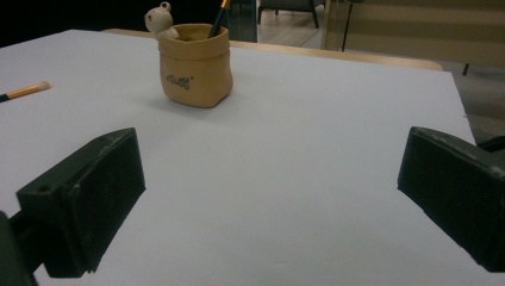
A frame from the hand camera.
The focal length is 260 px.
From the image, the width of the holder at 195,66 is estimated at 78 millimetres.
Depth comparison of the loose brush at 27,91 and the holder at 195,66: the farther is the loose brush.
